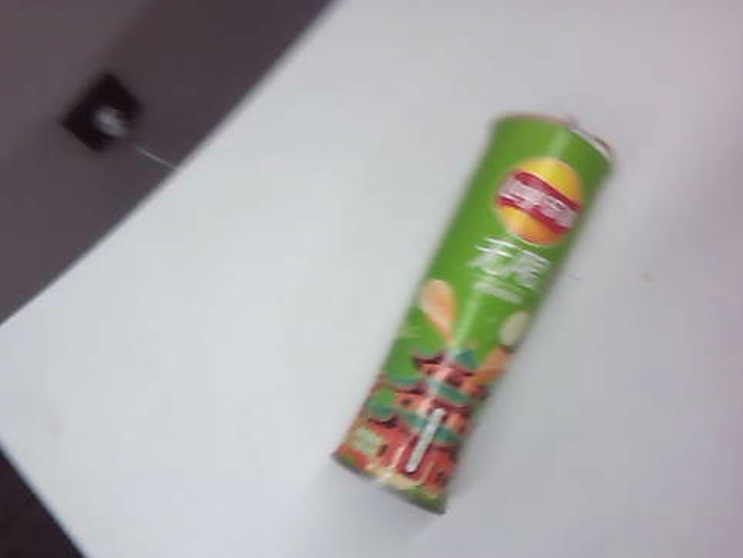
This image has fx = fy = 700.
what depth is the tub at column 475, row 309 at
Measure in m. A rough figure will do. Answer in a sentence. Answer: The camera is separated from the tub at column 475, row 309 by 0.35 m.
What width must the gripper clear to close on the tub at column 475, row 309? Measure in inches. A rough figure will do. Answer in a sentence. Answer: The tub at column 475, row 309 has a width of 2 in.
